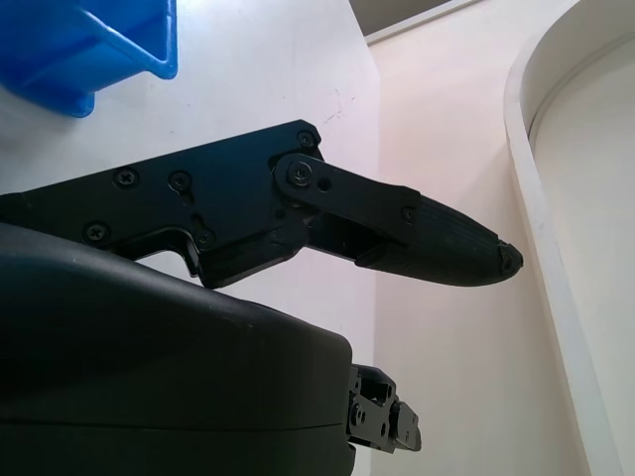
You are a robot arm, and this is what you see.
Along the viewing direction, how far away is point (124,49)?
Depth: 0.171 m.
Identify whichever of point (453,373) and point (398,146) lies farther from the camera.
Point (398,146).
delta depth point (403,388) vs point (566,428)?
Around 0.100 m deeper.
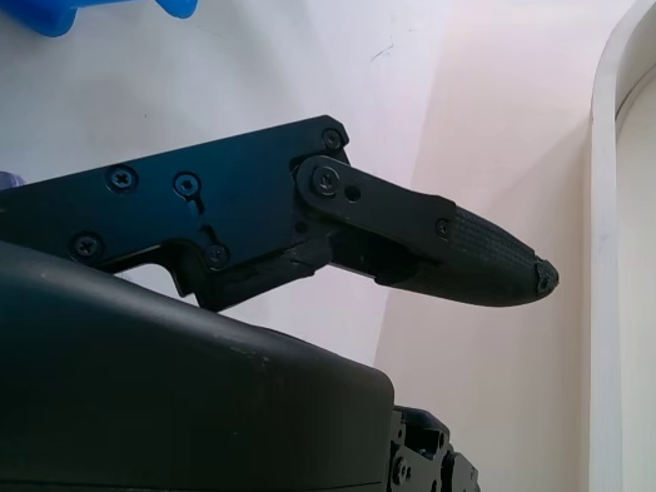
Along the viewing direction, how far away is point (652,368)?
Depth: 0.543 m.
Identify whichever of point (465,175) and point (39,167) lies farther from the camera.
Point (465,175).
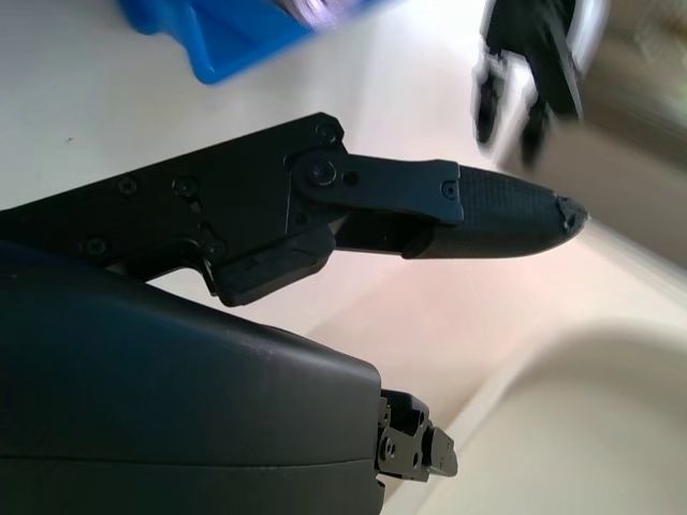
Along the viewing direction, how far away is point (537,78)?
Depth: 0.296 m.
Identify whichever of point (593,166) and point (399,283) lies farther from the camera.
Point (593,166).
